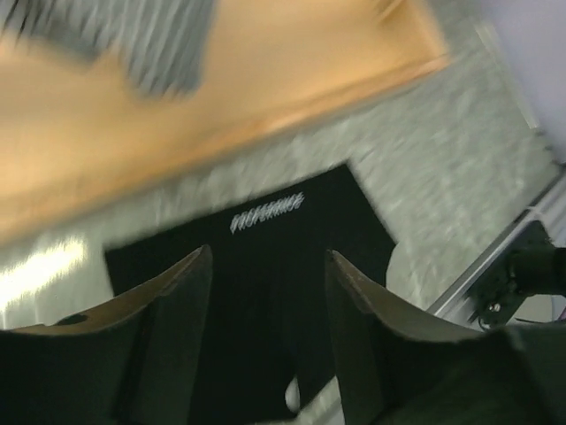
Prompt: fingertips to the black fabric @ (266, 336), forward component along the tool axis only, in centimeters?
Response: 4.0 centimeters

